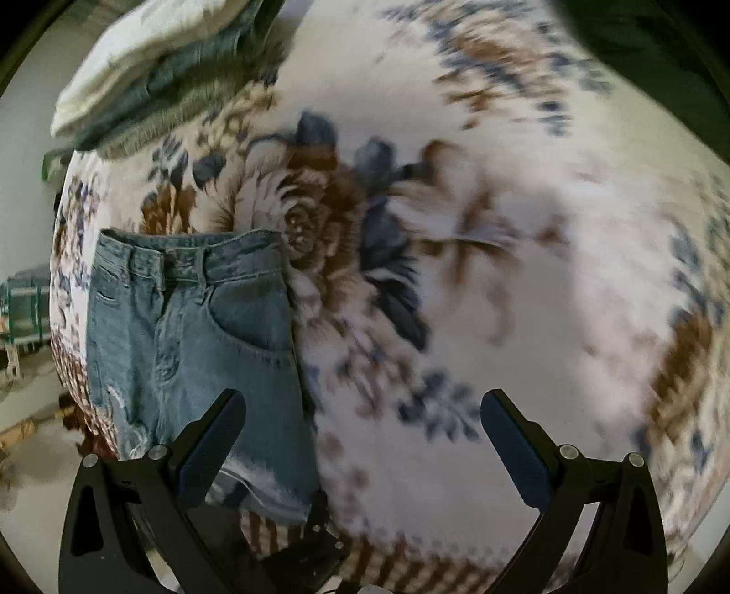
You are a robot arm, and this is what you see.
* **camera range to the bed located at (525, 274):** 14.6 centimetres
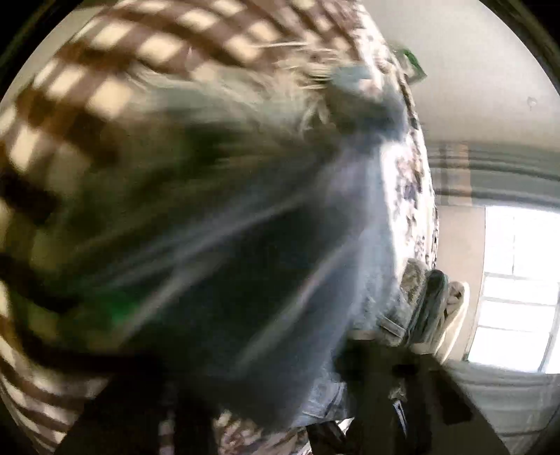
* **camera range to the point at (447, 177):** 151.3 centimetres
